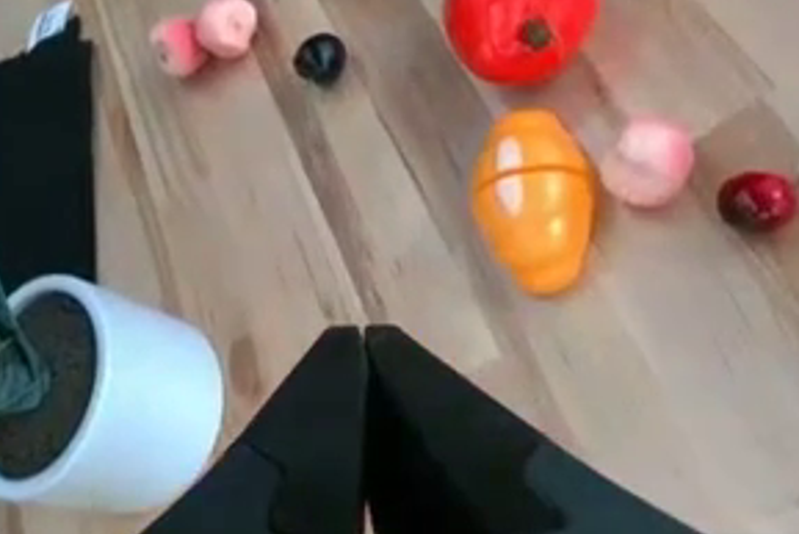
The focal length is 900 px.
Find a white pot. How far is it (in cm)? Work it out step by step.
Position in the image: (131, 460)
Opposite edges: (61, 504), (137, 305)
Apparent size = sqrt((137 - 61)**2 + (504 - 305)**2) = 213 px
True size ~ 8.8 cm
Depth = focal length * true size / apparent size = 900 * 8.8 / 213 = 37.2 cm
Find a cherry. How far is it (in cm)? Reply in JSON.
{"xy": [756, 195], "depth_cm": 29.1}
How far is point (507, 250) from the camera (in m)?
0.331
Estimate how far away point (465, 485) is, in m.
0.067
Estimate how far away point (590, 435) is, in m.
0.312
